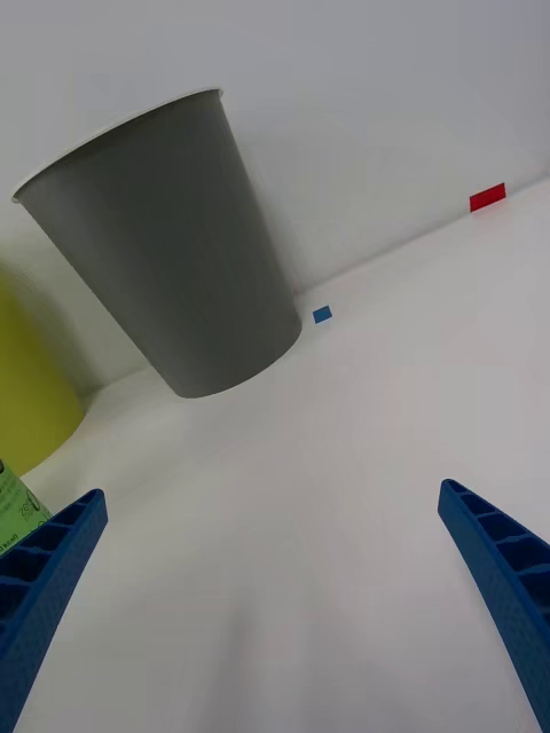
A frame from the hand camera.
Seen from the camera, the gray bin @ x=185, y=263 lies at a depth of 366 millimeters.
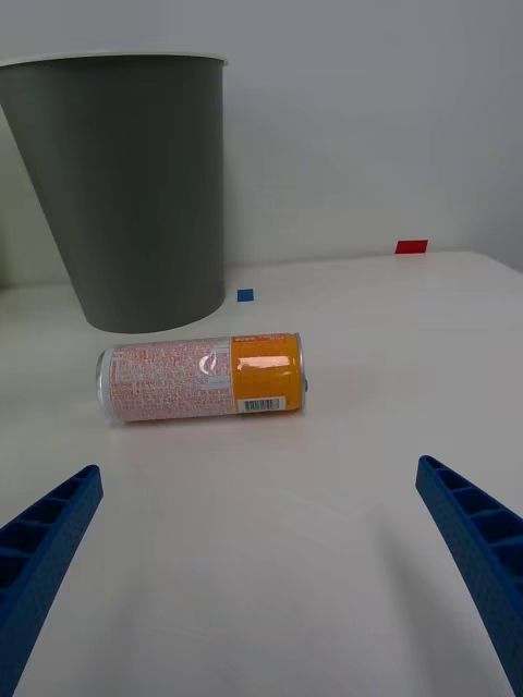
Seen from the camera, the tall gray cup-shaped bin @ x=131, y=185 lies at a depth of 348 millimeters.
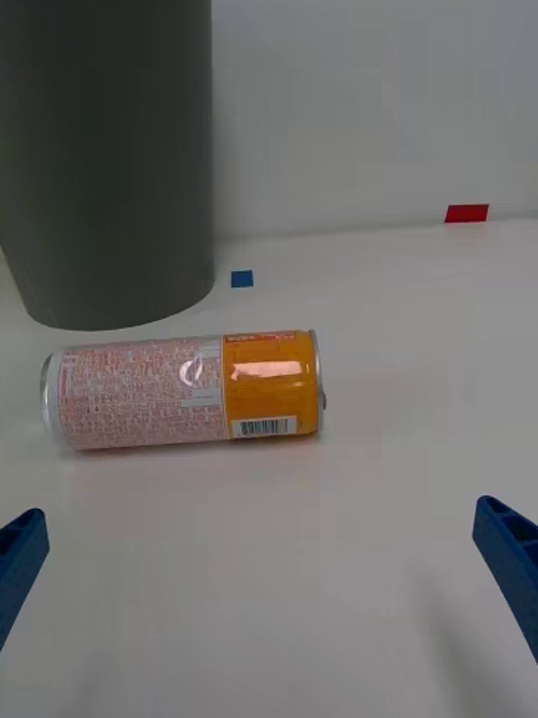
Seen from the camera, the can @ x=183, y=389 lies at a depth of 270 millimeters.
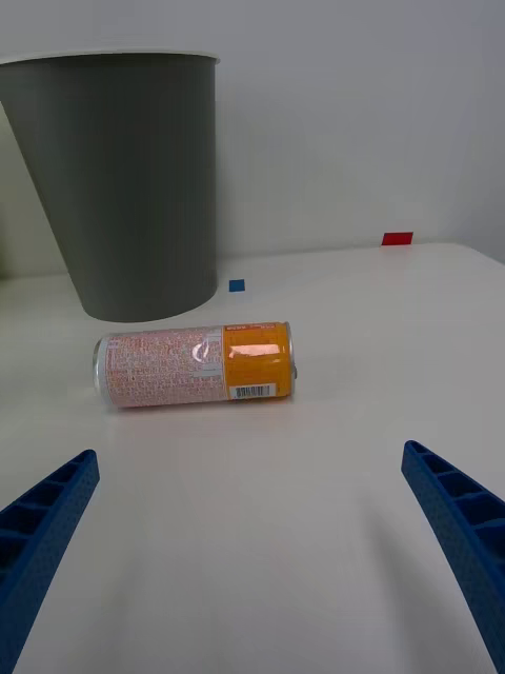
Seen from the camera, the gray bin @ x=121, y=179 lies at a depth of 347 millimeters.
